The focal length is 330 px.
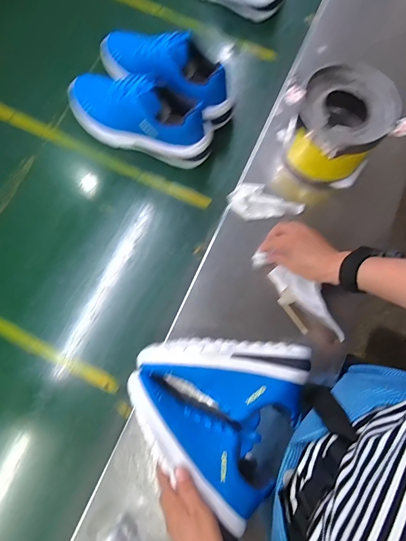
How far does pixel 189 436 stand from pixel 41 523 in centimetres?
37.7

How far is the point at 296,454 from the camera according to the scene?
0.377 m

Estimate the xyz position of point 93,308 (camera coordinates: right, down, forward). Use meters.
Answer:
(-0.183, 0.064, 0.552)

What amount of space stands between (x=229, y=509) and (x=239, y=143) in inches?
23.11

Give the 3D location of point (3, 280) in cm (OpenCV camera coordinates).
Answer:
(-34.4, 1.8, 57.1)

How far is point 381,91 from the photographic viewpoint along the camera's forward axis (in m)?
0.502

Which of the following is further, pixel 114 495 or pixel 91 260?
pixel 91 260

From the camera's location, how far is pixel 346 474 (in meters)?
0.288

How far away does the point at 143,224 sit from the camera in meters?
0.601

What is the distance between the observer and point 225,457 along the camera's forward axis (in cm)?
40.9

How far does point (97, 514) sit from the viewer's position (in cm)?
45.1

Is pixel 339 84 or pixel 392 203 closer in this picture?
pixel 339 84

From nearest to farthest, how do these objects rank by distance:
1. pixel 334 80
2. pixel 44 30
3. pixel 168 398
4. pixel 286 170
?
1. pixel 168 398
2. pixel 334 80
3. pixel 286 170
4. pixel 44 30

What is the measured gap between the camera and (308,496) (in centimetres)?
34.6

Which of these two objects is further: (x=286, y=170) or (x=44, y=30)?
(x=44, y=30)

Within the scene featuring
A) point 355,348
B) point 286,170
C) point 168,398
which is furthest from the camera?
point 355,348

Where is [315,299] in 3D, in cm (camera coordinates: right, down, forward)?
(17.4, 4.6, 51.5)

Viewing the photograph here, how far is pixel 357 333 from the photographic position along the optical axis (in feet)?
3.876

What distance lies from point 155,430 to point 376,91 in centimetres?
57.2

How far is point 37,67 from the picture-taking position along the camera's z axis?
0.769 m

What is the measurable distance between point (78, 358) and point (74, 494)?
12.49 inches

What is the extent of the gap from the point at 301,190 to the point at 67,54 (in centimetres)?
62.2

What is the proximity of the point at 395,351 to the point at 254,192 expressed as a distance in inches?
36.46
